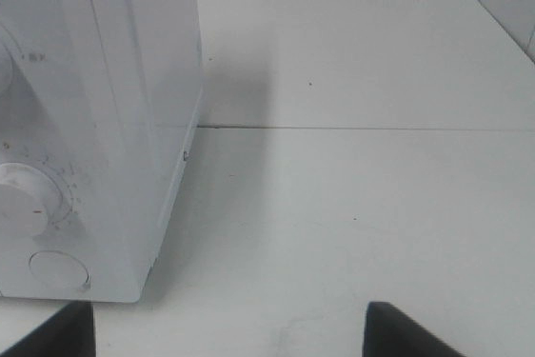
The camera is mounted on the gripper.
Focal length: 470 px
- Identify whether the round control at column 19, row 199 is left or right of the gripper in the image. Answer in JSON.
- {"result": "left"}
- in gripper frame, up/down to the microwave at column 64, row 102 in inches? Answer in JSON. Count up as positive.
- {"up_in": 1.6}
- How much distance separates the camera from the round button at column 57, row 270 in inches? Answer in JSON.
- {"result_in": 11.4}
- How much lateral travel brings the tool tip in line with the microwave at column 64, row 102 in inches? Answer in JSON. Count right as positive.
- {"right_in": -2.9}
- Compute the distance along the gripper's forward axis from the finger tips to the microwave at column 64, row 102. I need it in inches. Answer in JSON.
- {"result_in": 4.7}
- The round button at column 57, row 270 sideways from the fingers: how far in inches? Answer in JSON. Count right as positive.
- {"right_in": -4.0}
